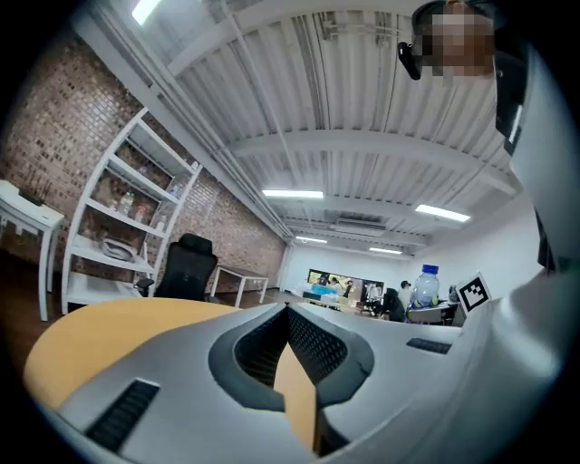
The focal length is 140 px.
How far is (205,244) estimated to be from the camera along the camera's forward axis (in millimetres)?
1242

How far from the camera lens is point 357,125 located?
1434 millimetres

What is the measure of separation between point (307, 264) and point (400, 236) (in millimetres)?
3576

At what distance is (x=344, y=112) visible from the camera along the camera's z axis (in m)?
1.317

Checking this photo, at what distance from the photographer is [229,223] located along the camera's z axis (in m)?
3.030

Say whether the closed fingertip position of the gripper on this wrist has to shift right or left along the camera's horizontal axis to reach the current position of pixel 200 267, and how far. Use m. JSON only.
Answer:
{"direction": "left", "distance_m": 0.875}

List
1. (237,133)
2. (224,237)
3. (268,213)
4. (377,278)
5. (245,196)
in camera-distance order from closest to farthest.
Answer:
(237,133)
(224,237)
(245,196)
(268,213)
(377,278)

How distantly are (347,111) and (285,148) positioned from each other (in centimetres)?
92.6

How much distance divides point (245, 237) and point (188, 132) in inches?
107.29

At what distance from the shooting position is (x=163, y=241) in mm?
1174

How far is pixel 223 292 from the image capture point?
3018 mm

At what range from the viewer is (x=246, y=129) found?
6.236 feet

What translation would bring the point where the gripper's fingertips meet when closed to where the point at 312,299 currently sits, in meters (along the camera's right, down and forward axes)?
(0.278, 0.833, 1.581)

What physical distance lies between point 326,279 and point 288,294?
5.409 ft

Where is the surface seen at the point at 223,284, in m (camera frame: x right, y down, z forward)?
(-1.616, 1.254, 3.016)

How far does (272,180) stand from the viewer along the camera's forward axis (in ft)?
10.513

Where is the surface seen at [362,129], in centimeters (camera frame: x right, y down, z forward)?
(95.4, -137.8, 145.7)

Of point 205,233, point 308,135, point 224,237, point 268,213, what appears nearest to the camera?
point 308,135

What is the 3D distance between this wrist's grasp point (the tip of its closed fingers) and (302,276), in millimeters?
5572

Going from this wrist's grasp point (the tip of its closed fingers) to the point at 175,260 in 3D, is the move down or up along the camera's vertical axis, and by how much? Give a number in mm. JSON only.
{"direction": "down", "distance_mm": 210}

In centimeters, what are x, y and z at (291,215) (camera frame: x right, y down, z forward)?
(3.5, -61.9, 494.7)

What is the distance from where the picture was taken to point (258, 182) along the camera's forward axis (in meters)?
3.384

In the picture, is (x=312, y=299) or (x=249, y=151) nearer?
(x=312, y=299)

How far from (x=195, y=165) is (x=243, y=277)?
2069 mm

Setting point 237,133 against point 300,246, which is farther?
point 300,246

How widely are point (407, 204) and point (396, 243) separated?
279.8 cm
